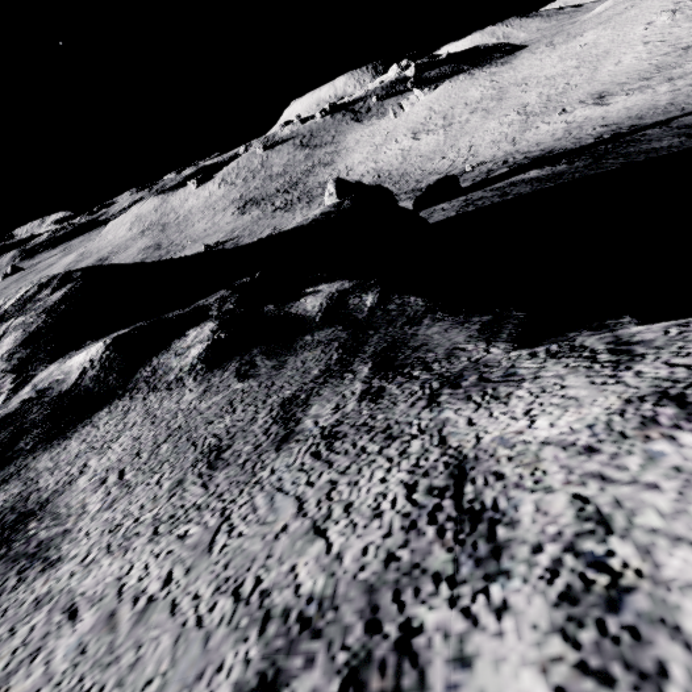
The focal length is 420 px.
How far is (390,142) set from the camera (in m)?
66.4

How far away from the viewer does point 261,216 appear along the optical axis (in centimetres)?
6296

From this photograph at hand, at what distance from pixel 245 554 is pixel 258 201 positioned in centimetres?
8171

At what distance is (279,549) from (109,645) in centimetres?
53

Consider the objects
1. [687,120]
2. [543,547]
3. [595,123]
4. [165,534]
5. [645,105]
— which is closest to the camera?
[543,547]

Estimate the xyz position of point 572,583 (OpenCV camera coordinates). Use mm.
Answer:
(459, 475, 866)

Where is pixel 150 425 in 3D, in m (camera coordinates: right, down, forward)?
(-1.21, 0.48, 2.70)

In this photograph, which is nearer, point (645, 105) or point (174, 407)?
point (174, 407)

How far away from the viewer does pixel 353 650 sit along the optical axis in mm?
958

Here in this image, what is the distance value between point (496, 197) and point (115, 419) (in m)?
12.7

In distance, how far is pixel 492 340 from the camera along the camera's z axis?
217 centimetres

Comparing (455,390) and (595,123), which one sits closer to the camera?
(455,390)

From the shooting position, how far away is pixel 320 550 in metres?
1.25

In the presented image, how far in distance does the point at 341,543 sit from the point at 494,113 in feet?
190

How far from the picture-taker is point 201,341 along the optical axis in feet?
12.0

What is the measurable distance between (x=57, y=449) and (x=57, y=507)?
0.81 m

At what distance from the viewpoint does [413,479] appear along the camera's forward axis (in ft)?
4.46

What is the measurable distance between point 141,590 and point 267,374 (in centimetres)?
151

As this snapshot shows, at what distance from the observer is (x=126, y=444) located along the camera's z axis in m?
2.60

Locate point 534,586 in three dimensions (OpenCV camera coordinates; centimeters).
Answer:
(40, 50, 90)

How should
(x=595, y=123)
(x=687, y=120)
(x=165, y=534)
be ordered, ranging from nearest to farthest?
1. (x=165, y=534)
2. (x=687, y=120)
3. (x=595, y=123)

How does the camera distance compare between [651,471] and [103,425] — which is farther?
[103,425]

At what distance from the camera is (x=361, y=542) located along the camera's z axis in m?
1.21
